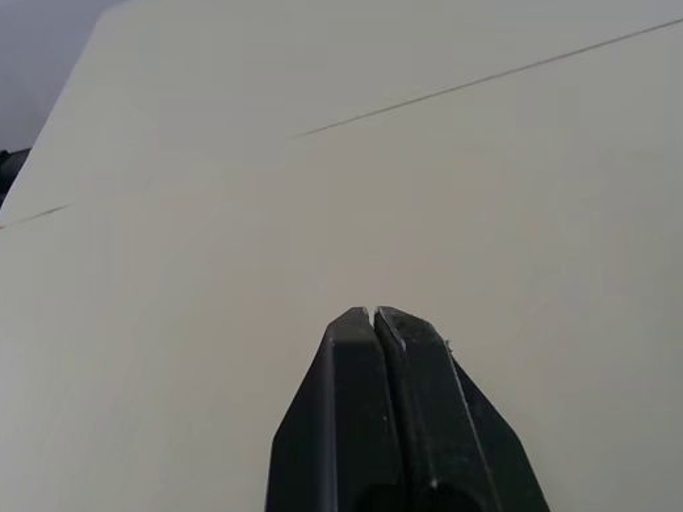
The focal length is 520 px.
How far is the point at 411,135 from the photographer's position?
299mm

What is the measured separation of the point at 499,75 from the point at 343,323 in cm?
27.8

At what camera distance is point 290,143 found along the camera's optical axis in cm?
32.9

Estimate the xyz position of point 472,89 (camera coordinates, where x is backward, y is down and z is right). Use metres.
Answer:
(-0.311, -0.098, 0.077)

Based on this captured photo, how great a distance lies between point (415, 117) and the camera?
309 mm

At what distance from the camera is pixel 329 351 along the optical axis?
73mm

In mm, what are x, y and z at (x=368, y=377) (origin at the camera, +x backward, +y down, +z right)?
(-68, 16, 4)

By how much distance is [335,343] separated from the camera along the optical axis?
0.074m

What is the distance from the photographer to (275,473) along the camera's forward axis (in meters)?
0.061

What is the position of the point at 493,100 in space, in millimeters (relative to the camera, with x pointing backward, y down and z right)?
(-298, -88, 86)

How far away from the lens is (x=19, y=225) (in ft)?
1.175

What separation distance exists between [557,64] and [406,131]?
3.74 inches

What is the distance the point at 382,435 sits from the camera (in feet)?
0.197

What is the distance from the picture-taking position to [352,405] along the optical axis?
0.063 metres

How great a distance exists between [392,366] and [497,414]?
0.049ft
